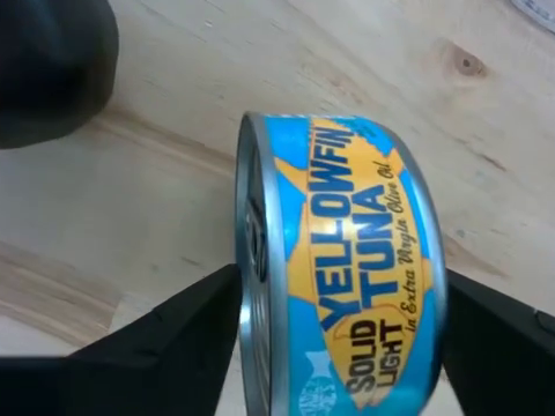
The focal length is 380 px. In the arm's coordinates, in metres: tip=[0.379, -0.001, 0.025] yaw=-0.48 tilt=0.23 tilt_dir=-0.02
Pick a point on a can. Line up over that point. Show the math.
Can: at (339, 249)
Where the gripper would land: (335, 276)
Offset right in the image ~ -0.010 m
Offset up in the image ~ 0.022 m
Image right, in the arm's axes = (cos(yaw), sin(yaw)) = (cos(-0.48), sin(-0.48)) = (0.887, -0.462)
Image up, in the arm's axes = (-sin(yaw), cos(yaw)) = (0.462, 0.887)
Move = offset right * image right + offset up * image up = -0.010 * (0.887, -0.462) + 0.022 * (0.462, 0.887) = (0.001, 0.024) m
Target = tip + move = (0.379, -0.001) + (0.001, 0.024) = (0.380, 0.023) m
Distance to move = sqrt(0.001**2 + 0.024**2) = 0.024 m
Lined up to begin with (within 0.02 m)? 0.024 >= 0.02, so no
